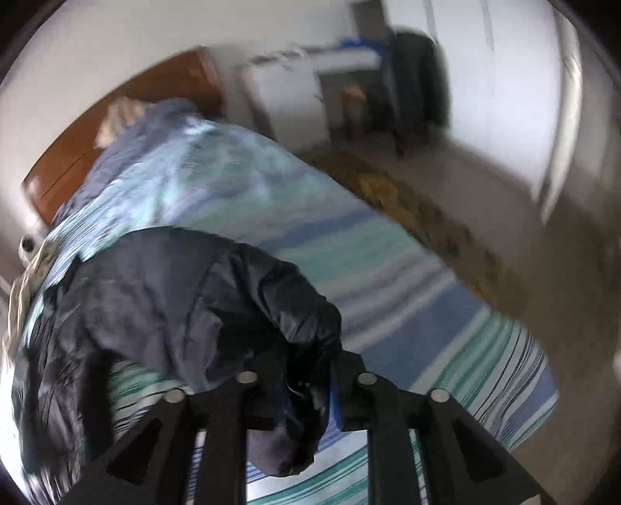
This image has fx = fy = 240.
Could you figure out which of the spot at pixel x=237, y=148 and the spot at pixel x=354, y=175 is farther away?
the spot at pixel x=354, y=175
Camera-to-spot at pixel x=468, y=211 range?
103.6 cm
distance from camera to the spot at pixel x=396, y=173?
134.7 cm
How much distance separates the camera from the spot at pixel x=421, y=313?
23.0 cm
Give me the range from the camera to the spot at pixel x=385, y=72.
105.4 cm
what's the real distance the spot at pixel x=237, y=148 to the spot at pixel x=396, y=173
106.4 cm
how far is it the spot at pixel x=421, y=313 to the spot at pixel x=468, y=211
115.3 cm
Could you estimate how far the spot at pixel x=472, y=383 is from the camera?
17.4 cm
